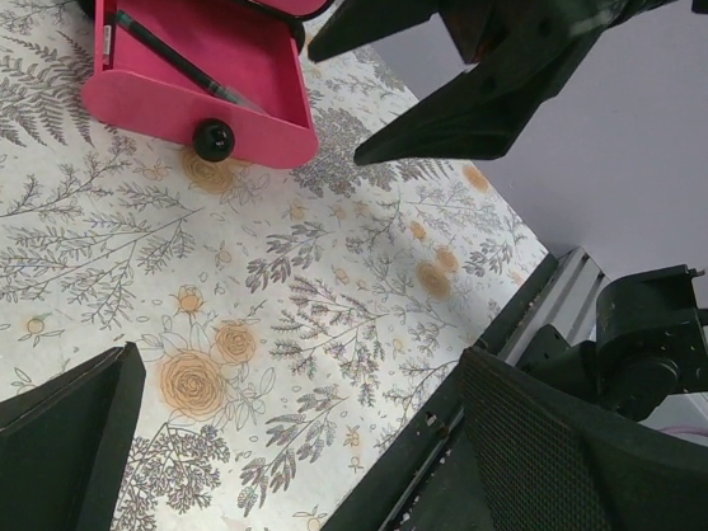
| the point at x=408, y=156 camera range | 29.1 cm |
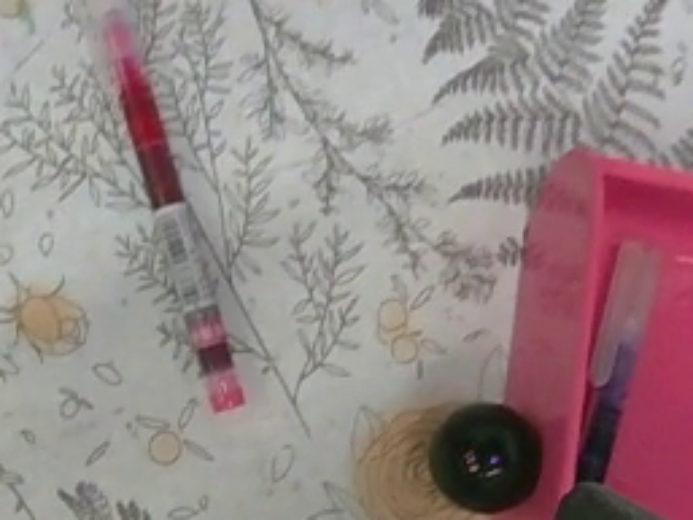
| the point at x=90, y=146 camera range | 32.7 cm |
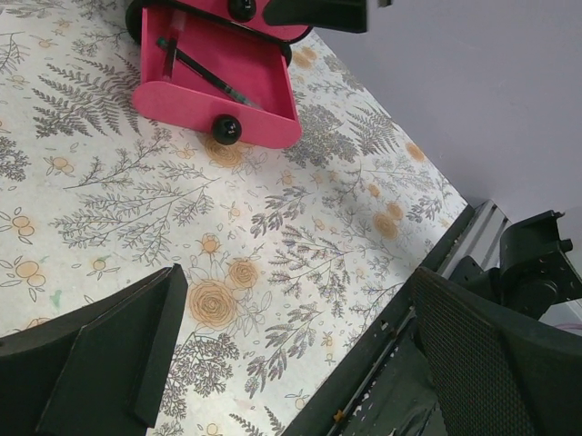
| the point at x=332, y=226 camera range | 43.7 cm |
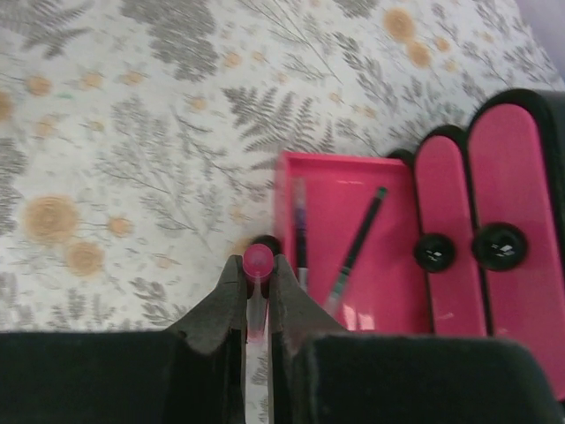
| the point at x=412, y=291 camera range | 37.0 cm |
